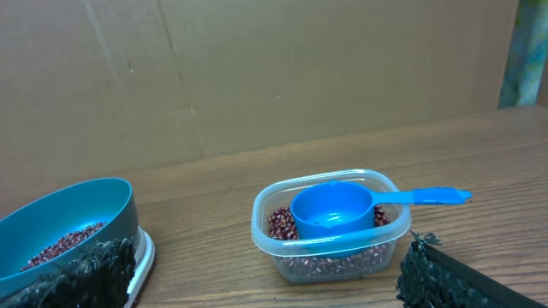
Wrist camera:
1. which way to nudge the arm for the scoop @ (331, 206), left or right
My answer: right.
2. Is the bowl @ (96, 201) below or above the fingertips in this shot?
In the shot, the bowl @ (96, 201) is above the fingertips.
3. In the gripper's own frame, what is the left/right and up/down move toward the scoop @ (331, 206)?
Move the gripper 0.071 m right and 0.127 m down.
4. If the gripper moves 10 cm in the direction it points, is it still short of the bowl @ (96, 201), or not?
yes
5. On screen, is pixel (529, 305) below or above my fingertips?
Pixel (529, 305) appears below the fingertips in the 2D image.
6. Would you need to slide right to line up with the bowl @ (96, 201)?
no
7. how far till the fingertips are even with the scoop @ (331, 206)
Approximately 0.207 m.
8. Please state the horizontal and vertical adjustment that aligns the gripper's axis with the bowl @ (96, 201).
The alignment correction needed for the bowl @ (96, 201) in the end effector's frame is 0.249 m left and 0.153 m down.
